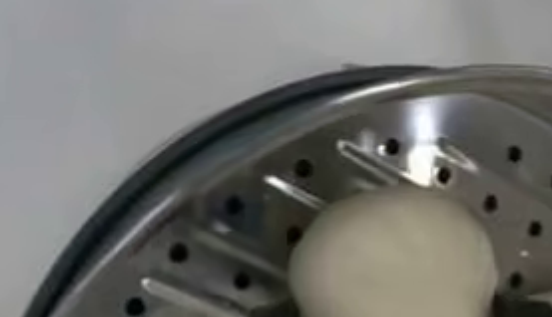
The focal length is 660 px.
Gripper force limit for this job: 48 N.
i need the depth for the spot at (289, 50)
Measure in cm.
38.8
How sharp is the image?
The image is rather soft and blurry, with little fine detail.
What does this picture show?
A smooth, rounded, cream-white object sits on a shiny metal tray with holes and raised rims, on a pale grey surface.
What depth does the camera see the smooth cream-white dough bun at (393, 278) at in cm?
22.3
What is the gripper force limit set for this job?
The gripper force limit is 48 N.
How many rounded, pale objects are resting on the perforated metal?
There is one.
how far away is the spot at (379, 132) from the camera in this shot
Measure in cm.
24.4
